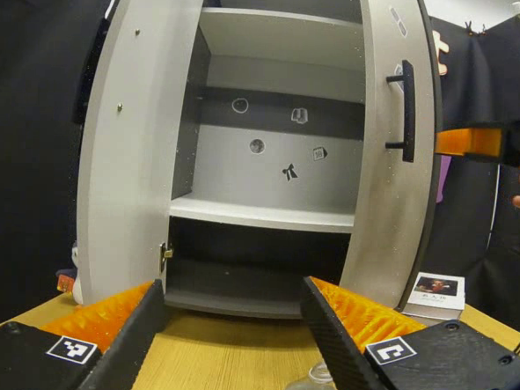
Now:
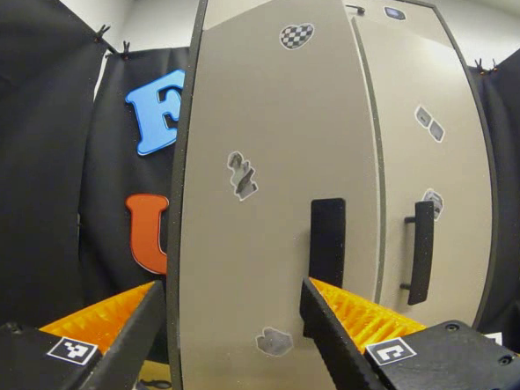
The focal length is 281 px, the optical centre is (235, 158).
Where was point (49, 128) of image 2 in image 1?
[63, 45]
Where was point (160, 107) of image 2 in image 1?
hidden
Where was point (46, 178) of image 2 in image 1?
[56, 86]
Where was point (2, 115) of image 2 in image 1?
[25, 32]
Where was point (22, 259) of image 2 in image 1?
[28, 155]
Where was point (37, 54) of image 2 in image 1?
out of view
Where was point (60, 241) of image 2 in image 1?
[62, 143]
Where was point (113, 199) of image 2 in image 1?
hidden
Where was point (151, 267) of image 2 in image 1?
hidden
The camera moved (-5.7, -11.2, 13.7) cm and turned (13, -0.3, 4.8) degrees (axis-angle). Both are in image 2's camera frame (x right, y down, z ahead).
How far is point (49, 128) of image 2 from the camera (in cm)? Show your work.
Match in image 1: (63, 45)
Lens distortion: too large to triangulate
Depth by eye ~ 73.7 cm
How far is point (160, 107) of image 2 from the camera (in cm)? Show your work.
Match in image 1: hidden, so can't triangulate
Depth by eye ~ 101.6 cm
